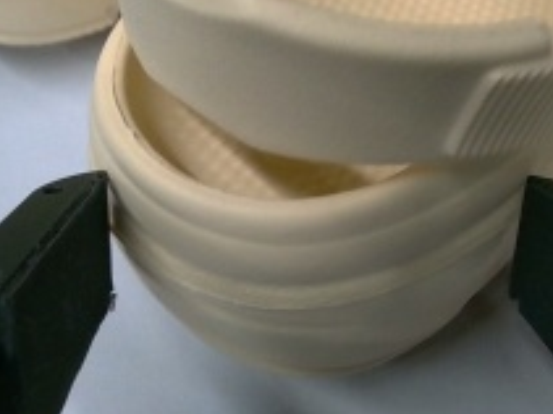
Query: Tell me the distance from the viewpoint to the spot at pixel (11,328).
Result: 6.3 centimeters
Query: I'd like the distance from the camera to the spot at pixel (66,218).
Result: 7.9 centimeters
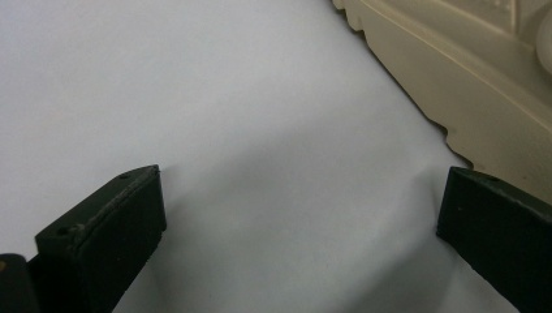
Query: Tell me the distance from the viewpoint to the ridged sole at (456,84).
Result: 9.7 centimeters
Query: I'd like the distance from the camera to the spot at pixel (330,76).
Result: 12.8 centimeters
